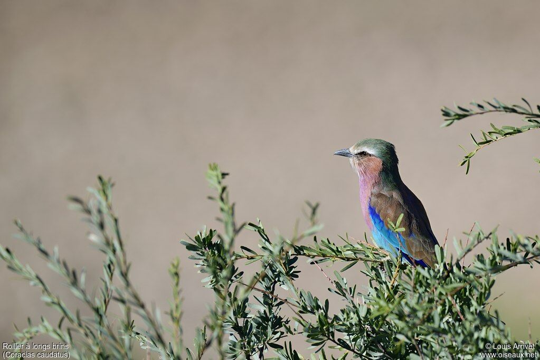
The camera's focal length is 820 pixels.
Give me the range from the camera to the lilac-breasted roller. In millimeters, please. 1159 mm
Let me know whether the lilac-breasted roller exceeds 50 mm in width. True or false? true
